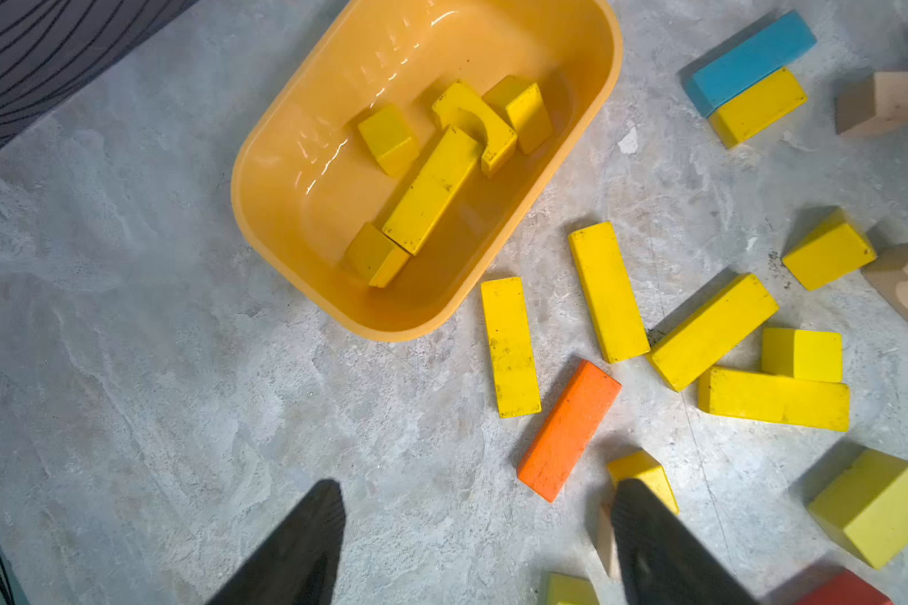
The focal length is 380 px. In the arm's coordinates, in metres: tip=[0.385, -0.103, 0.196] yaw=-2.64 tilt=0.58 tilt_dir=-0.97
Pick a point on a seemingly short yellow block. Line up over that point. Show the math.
Seemingly short yellow block: pixel (708, 334)
Where the gripper would land: (493, 381)
Error right in the picture ~ 0.148 m
Error up in the picture ~ 0.028 m
Picture right, in the arm's axes = (cos(yaw), sin(yaw)) = (cos(-2.64), sin(-2.64)) = (-0.877, -0.481)
Picture up, in the arm's axes = (-sin(yaw), cos(yaw)) = (0.481, -0.877)
Move = error right * picture right + error up * picture up = 0.148 * (-0.877, -0.481) + 0.028 * (0.481, -0.877) = (-0.116, -0.096) m
Target = tip + move = (0.385, -0.103) + (-0.116, -0.096) = (0.269, -0.199) m
Length of the move = sqrt((-0.116)**2 + (-0.096)**2) = 0.151 m
Lined up before the move (within 0.02 m)? 0.151 >= 0.02, so no
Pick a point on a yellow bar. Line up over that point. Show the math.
Yellow bar: pixel (504, 299)
Where the gripper would land: (493, 381)
Error right in the picture ~ 0.008 m
Error up in the picture ~ 0.052 m
Picture right, in the arm's axes = (cos(yaw), sin(yaw)) = (cos(-2.64), sin(-2.64)) = (-0.877, -0.481)
Picture up, in the arm's axes = (-sin(yaw), cos(yaw)) = (0.481, -0.877)
Move = error right * picture right + error up * picture up = 0.008 * (-0.877, -0.481) + 0.052 * (0.481, -0.877) = (0.018, -0.049) m
Target = tip + move = (0.385, -0.103) + (0.018, -0.049) = (0.403, -0.152) m
Length of the move = sqrt(0.018**2 + (-0.049)**2) = 0.052 m
Lined up before the move (within 0.02 m)? 0.052 >= 0.02, so no
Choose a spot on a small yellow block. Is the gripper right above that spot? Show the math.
Small yellow block: pixel (879, 504)
Where the gripper would land: (493, 381)
Error right in the picture ~ 0.236 m
Error up in the picture ~ -0.068 m
Picture right, in the arm's axes = (cos(yaw), sin(yaw)) = (cos(-2.64), sin(-2.64)) = (-0.877, -0.481)
Picture up, in the arm's axes = (-sin(yaw), cos(yaw)) = (0.481, -0.877)
Move = error right * picture right + error up * picture up = 0.236 * (-0.877, -0.481) + (-0.068) * (0.481, -0.877) = (-0.240, -0.054) m
Target = tip + move = (0.385, -0.103) + (-0.240, -0.054) = (0.145, -0.157) m
Length of the move = sqrt((-0.240)**2 + (-0.054)**2) = 0.246 m
Lined up (within 0.02 m)? 0.246 >= 0.02, so no
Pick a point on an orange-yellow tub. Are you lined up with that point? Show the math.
Orange-yellow tub: pixel (470, 8)
Where the gripper would land: (493, 381)
Error right in the picture ~ -0.015 m
Error up in the picture ~ 0.267 m
Picture right, in the arm's axes = (cos(yaw), sin(yaw)) = (cos(-2.64), sin(-2.64)) = (-0.877, -0.481)
Picture up, in the arm's axes = (-sin(yaw), cos(yaw)) = (0.481, -0.877)
Move = error right * picture right + error up * picture up = -0.015 * (-0.877, -0.481) + 0.267 * (0.481, -0.877) = (0.142, -0.227) m
Target = tip + move = (0.385, -0.103) + (0.142, -0.227) = (0.527, -0.330) m
Length of the move = sqrt(0.142**2 + (-0.227)**2) = 0.268 m
Lined up (within 0.02 m)? 0.268 >= 0.02, so no
